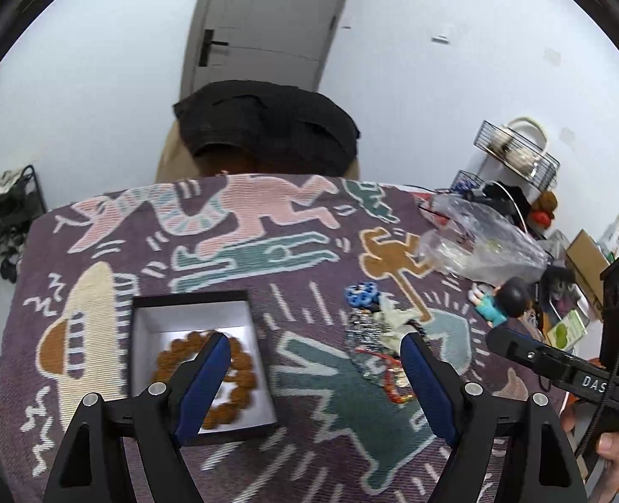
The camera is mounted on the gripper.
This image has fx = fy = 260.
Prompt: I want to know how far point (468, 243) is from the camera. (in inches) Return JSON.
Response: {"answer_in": 16.4}

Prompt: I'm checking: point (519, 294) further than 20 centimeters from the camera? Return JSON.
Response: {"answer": true}

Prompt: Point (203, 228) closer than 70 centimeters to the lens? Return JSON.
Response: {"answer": true}

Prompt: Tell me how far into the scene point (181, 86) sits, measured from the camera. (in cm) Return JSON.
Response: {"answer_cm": 112.7}

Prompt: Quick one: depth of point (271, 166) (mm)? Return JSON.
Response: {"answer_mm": 614}

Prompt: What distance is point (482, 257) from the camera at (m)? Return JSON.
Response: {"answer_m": 0.362}

